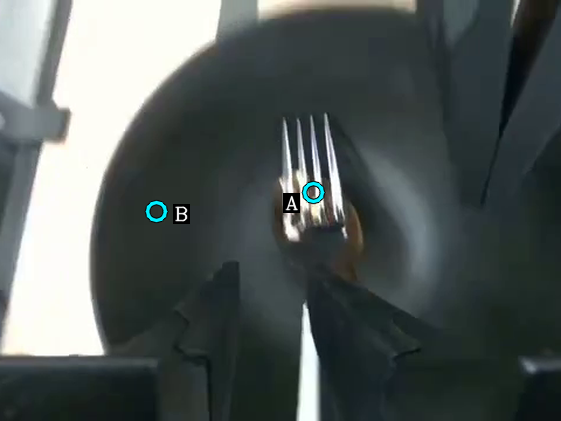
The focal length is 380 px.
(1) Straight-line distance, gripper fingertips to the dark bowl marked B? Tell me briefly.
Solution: About 6.7 centimeters from the dark bowl marked B.
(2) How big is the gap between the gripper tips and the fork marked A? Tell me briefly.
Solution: Looks like 6.1 centimeters.
